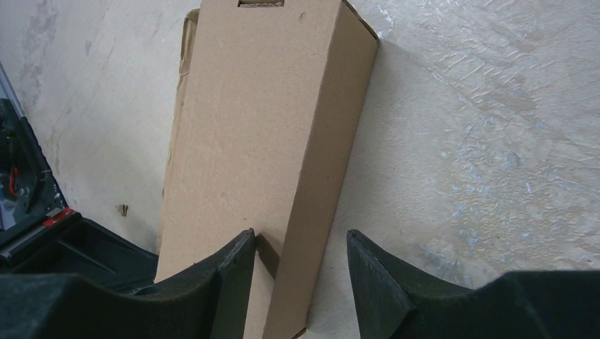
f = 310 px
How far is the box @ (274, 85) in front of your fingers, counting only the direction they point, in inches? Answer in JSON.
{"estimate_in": 2}
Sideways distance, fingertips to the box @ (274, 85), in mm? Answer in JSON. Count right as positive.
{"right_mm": -13}
